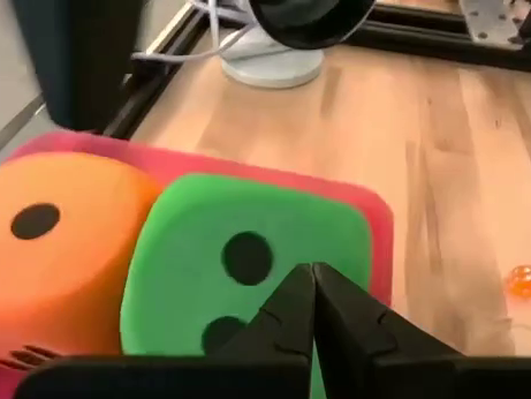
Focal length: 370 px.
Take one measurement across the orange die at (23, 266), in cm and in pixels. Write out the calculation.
True size ≈ 8.7 cm
Opposite edges: (0, 364), (51, 153)
Apparent size = √((51 − 0)² + (364 − 153)²) = 217 px
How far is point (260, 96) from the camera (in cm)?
33.7
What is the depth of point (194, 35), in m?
0.377
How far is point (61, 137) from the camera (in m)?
0.194
